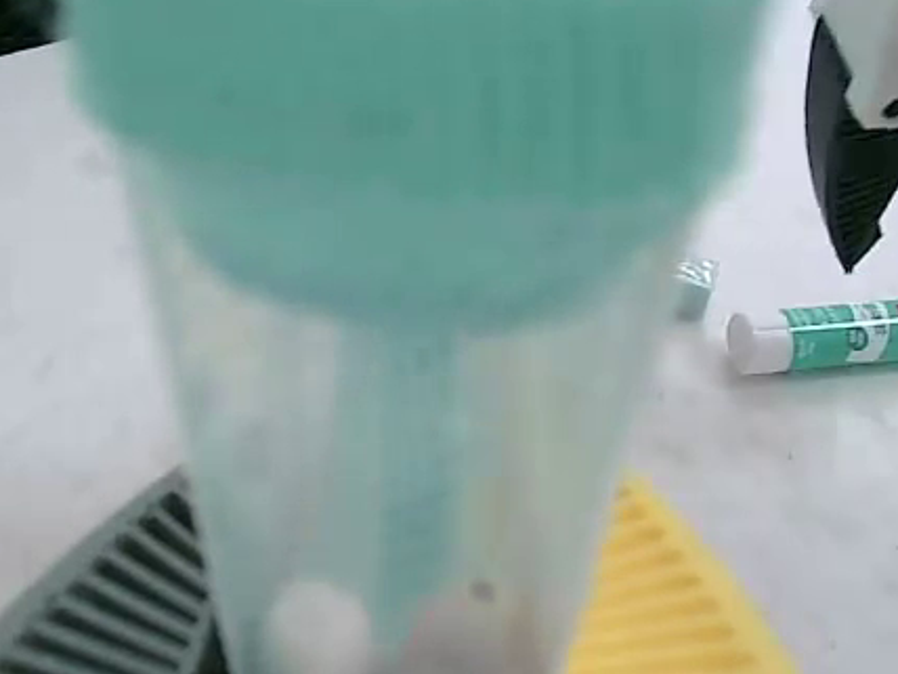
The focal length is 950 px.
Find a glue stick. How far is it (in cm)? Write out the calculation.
Pixel: (861, 334)
Edges: (863, 303), (868, 364)
Size in pixels = √((868 − 863)² + (364 − 303)²) = 61 px
True size ≈ 1.8 cm
Distance = focal length × true size / size in pixels = 950 × 1.8 / 61 = 28.0 cm
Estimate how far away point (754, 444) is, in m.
0.27
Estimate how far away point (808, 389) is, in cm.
28.4
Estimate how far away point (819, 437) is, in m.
0.27
